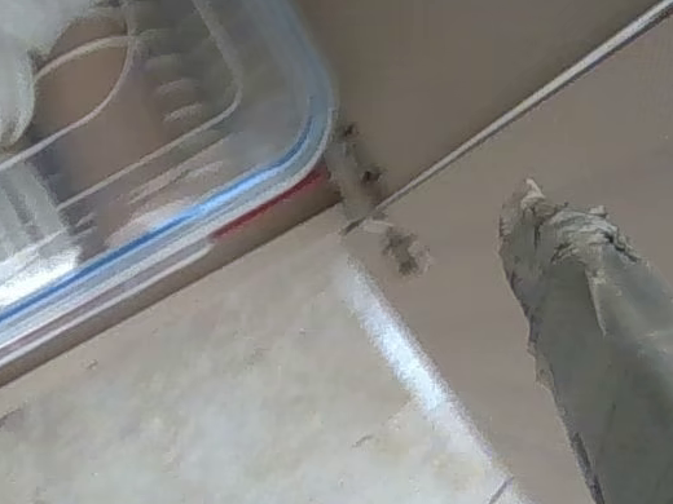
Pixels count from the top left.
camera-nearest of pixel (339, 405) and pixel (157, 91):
pixel (157, 91)
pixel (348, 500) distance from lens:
657 mm
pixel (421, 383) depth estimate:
679 mm
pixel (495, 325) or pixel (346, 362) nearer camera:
pixel (495, 325)
